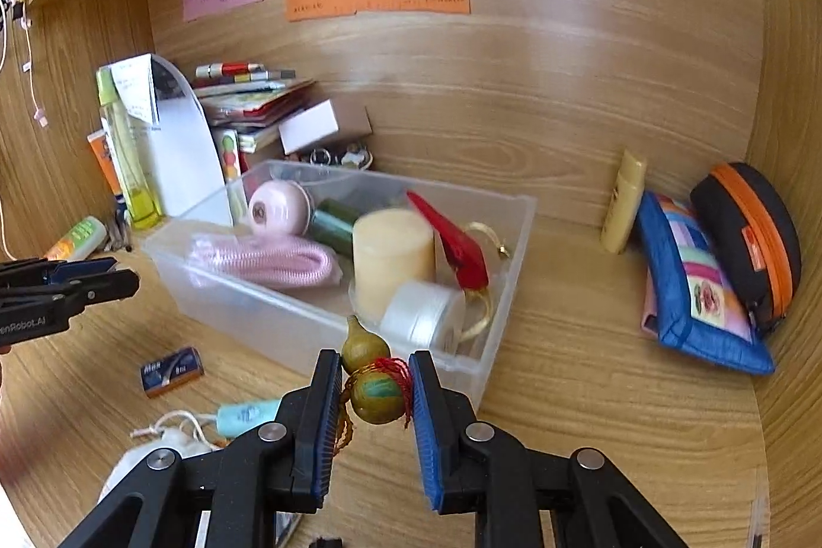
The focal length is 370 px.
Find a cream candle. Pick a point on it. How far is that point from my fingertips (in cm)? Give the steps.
Where the fingertips would meet: pixel (374, 373), depth ~ 12.9 cm
Cream candle: pixel (394, 244), depth ~ 22.6 cm
Ahead = object depth - fingertip depth = 22.6 - 12.9 = 9.7 cm
Right of the fingertips ~ 1.4 cm
Down from the fingertips ~ -5.4 cm
Total distance = sqrt(ahead**2 + right**2 + down**2) = sqrt(9.7**2 + 1.4**2 + (-5.4)**2) = 11.2 cm
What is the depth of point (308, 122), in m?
0.345
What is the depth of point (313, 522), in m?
0.159
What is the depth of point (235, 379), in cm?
23.6
